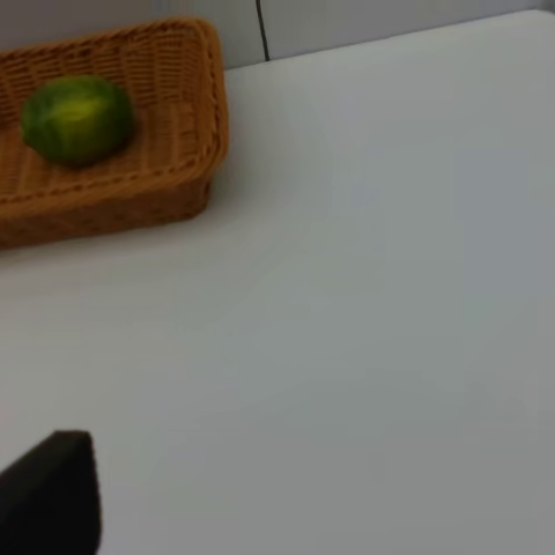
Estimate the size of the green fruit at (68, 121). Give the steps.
True size ≈ 8.2 cm
Edges: (21, 125), (132, 116)
Apparent size = √((132 - 21)² + (125 - 116)²) = 111 px
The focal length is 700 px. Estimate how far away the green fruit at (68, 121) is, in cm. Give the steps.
Distance = focal length × true size / apparent size = 700 × 8.2 / 111 = 51.7 cm
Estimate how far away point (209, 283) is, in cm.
48.7
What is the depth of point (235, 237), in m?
0.512
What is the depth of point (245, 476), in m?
0.395
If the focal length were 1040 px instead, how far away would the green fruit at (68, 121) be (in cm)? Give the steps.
Distance = focal length × true size / apparent size = 1040 × 8.2 / 111 = 76.8 cm
